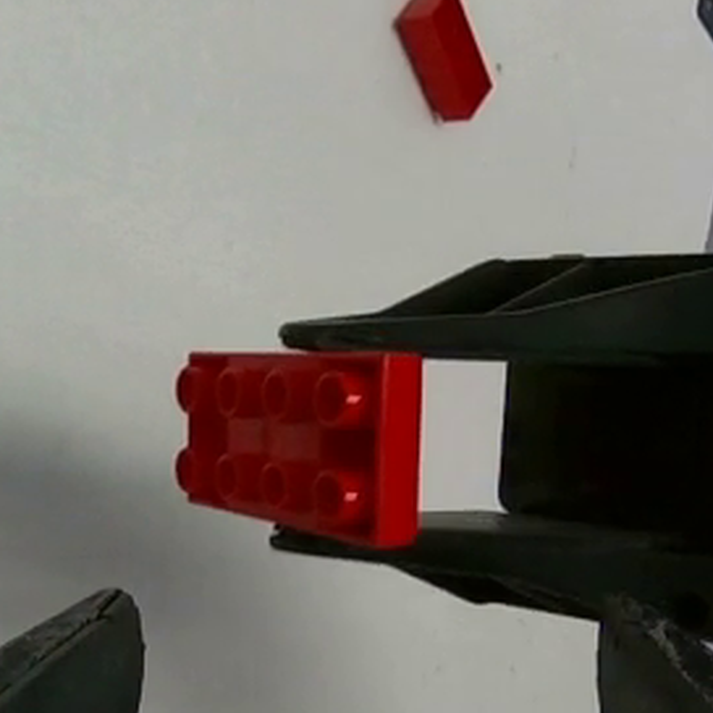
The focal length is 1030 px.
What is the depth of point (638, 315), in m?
0.192
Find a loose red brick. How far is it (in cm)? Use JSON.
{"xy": [441, 53], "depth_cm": 54.6}
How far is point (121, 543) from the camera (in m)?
0.445
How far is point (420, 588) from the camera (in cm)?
63.7
